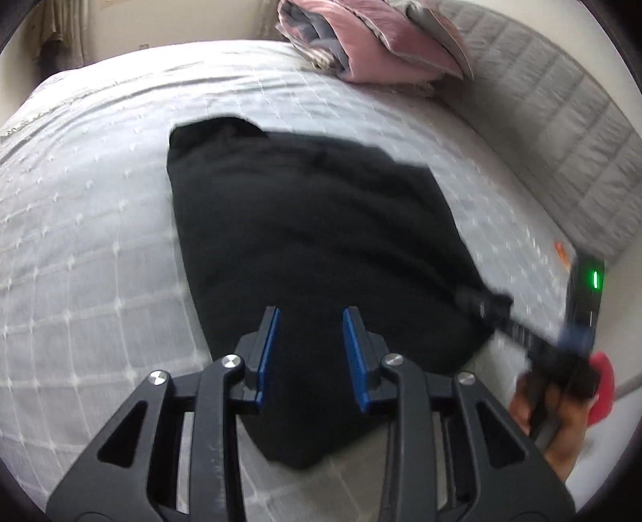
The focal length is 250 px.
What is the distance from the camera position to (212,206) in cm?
21.2

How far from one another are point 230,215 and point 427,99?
1.09 meters

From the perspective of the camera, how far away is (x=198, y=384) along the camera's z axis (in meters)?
0.06

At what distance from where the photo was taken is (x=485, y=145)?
29.64 inches

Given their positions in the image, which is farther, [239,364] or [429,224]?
[429,224]

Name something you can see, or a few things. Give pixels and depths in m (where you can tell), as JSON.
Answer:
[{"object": "white bedspread", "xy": [80, 241]}, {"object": "black padded jacket", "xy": [313, 241], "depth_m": 0.208}, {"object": "grey padded headboard", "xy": [562, 141]}]

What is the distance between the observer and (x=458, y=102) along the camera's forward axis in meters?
0.79

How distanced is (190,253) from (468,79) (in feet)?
3.91

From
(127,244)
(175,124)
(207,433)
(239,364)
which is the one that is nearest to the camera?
(207,433)

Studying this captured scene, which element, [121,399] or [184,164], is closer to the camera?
[121,399]

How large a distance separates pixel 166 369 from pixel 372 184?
266 mm

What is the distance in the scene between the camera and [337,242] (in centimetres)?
21.2

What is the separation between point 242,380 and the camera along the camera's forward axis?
0.07 meters

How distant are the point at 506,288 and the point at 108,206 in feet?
2.18

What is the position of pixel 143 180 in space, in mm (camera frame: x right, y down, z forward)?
(-231, -107, 270)

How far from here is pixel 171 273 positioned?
21.9cm

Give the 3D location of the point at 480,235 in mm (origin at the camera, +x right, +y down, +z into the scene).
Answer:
(348, -50, 435)

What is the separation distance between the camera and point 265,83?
0.56 m
